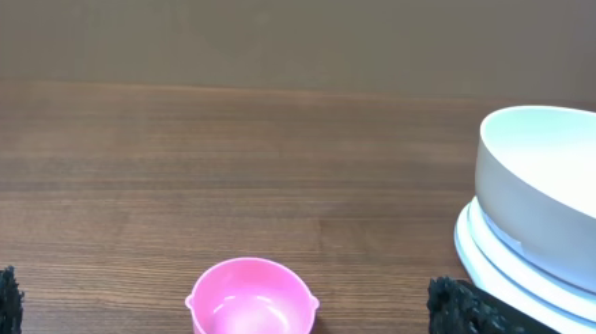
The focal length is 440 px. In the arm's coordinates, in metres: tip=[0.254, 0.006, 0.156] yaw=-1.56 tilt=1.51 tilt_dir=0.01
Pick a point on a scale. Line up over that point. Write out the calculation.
Scale: at (494, 270)
Where the gripper would land: below the picture
Error right in the picture ≈ 0.186 m
Error up in the picture ≈ 0.155 m
Picture right, in the arm's axes = (cos(yaw), sin(yaw)) = (cos(-1.56), sin(-1.56)) = (0.011, -1.000)
Picture up, in the arm's axes = (-sin(yaw), cos(yaw)) = (1.000, 0.011)
Move = error right * picture right + error up * picture up = 0.186 * (0.011, -1.000) + 0.155 * (1.000, 0.011) = (0.157, -0.184) m
New position = tip + move = (0.254, 0.006) + (0.157, -0.184) = (0.411, -0.178) m
Distance to move = sqrt(0.157^2 + (-0.184)^2) = 0.242 m
Lined up before the move (within 0.02 m)? 0.242 >= 0.02, so no
